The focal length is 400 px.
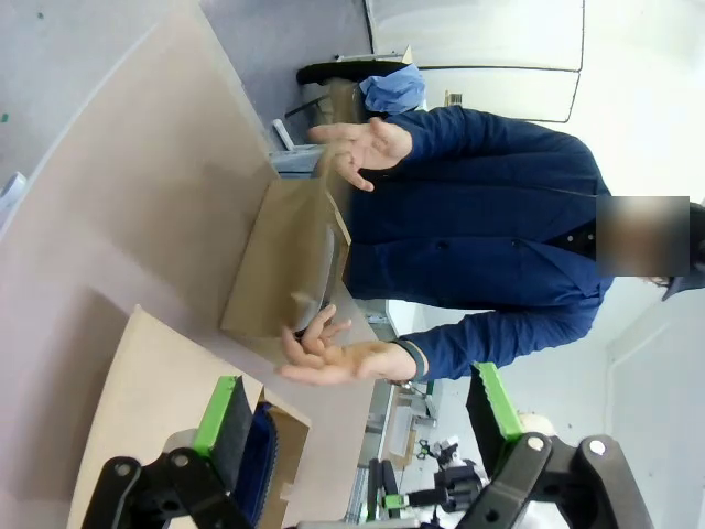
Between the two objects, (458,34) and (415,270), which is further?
(458,34)

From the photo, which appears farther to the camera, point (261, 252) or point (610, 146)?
point (610, 146)

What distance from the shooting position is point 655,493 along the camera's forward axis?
2272mm

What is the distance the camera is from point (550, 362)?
12.183 ft

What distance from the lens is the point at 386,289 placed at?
909 millimetres

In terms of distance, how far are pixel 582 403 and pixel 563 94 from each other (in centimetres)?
297.7

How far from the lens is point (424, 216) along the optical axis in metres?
0.790

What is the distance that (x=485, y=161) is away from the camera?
73.7 centimetres

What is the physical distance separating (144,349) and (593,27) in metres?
3.658

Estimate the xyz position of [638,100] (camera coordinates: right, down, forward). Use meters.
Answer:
(2.543, -1.507, 2.673)

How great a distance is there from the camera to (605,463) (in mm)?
80

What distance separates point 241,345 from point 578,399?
12.857 ft

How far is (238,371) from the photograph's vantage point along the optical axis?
0.408 metres

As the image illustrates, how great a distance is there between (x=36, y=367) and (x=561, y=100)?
13.055 ft

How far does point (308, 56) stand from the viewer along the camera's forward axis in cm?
219.6

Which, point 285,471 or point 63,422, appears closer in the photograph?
point 63,422

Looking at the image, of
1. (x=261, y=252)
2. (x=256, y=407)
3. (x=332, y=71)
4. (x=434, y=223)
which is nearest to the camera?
(x=256, y=407)

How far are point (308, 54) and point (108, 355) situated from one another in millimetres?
2334

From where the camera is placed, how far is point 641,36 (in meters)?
2.271

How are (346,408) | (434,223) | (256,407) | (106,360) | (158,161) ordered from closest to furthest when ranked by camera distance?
1. (106,360)
2. (158,161)
3. (256,407)
4. (434,223)
5. (346,408)

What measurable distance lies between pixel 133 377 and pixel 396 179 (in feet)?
2.168

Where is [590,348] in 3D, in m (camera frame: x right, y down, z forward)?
(2.548, 0.837, 3.691)

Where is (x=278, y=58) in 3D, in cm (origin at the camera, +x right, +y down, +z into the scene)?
(-39.3, -111.9, 189.1)
